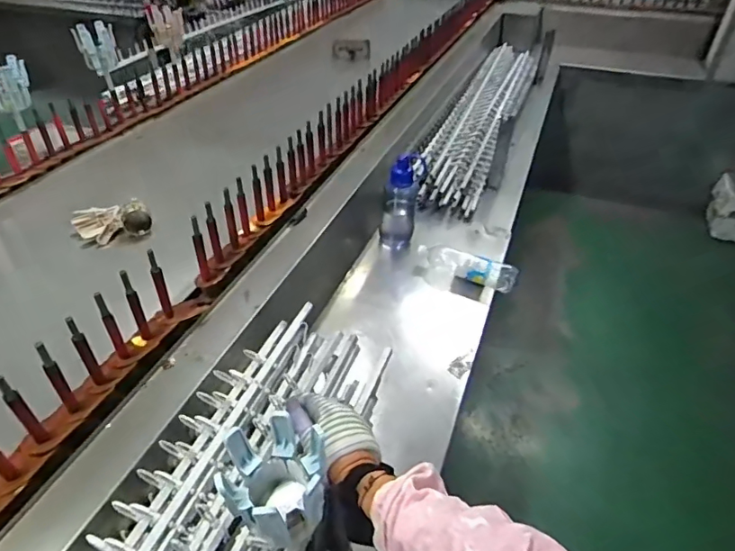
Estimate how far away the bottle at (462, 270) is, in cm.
126.2
